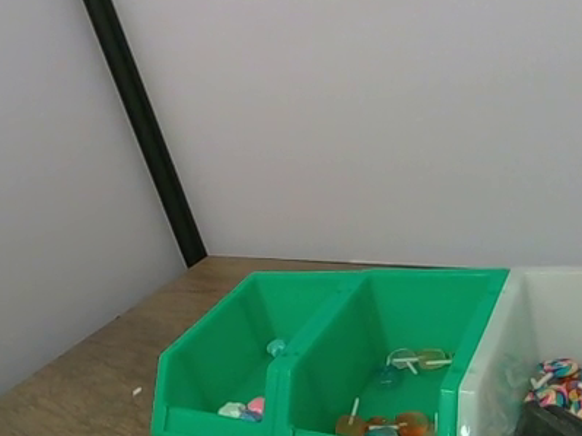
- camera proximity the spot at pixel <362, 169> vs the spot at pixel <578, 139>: the spot at pixel <578, 139>
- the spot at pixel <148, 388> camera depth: 566 mm
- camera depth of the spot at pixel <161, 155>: 880 mm
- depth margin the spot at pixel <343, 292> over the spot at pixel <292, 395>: 85 mm
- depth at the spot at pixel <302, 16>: 635 mm
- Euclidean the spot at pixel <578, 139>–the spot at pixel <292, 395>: 345 mm
